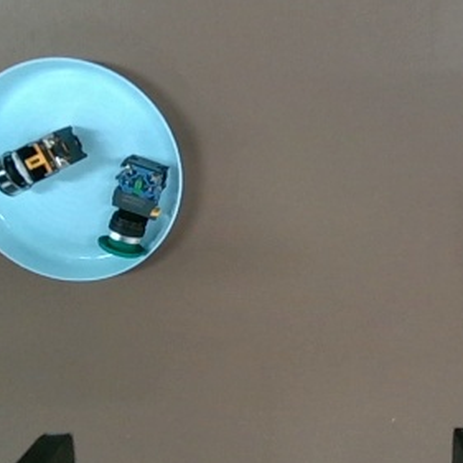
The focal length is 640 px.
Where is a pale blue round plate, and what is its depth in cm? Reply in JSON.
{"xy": [45, 228], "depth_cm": 54.2}
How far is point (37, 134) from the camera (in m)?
0.523
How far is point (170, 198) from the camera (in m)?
0.523
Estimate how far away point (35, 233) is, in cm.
54.4
